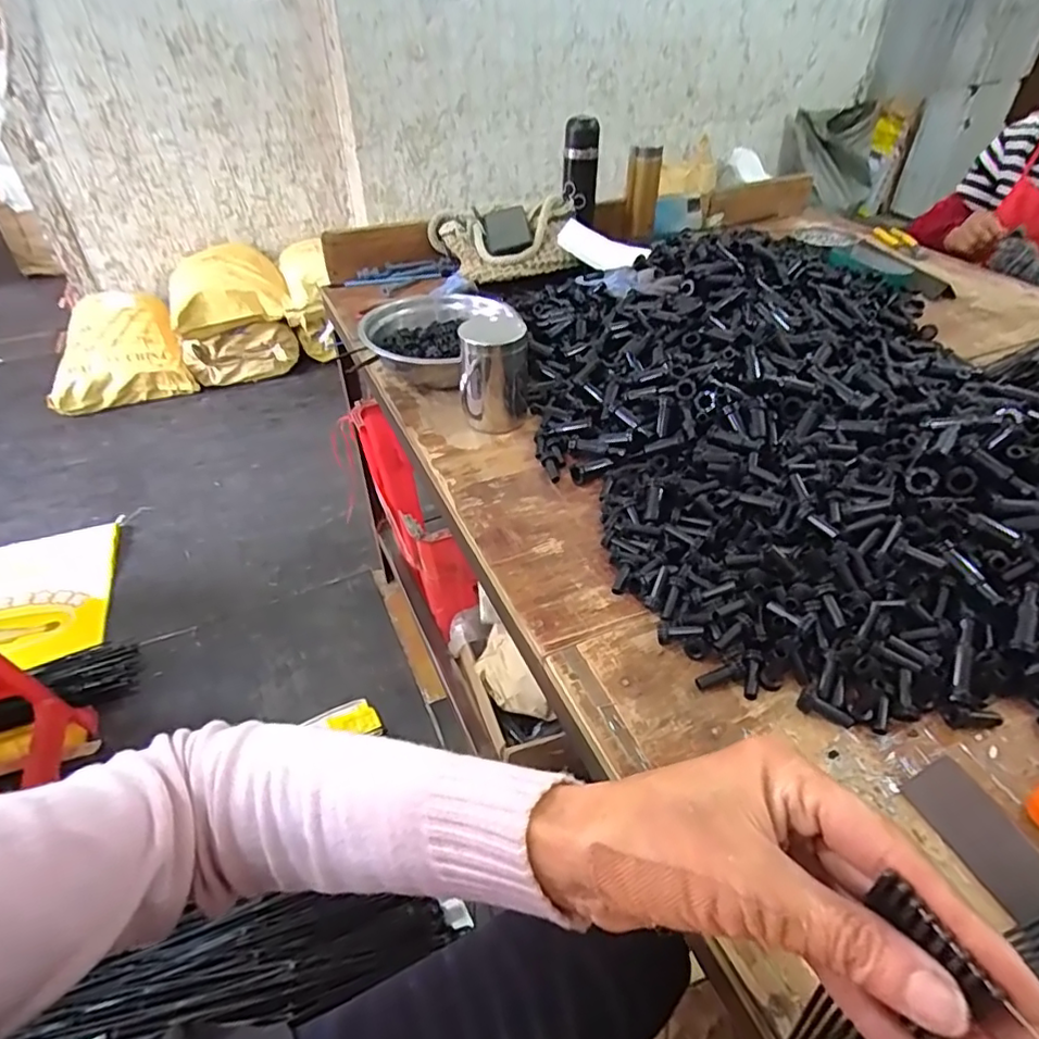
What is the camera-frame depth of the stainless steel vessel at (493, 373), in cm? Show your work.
Opposite edges: (492, 315), (495, 434)
True size across the view ≈ 14.2 cm
Apparent size = sqrt((495 - 492)^2 + (434 - 315)^2) = 119 px
Focal length ≈ 610 px
Depth = focal length * true size / apparent size = 610 * 14.2 / 119 = 72.8 cm
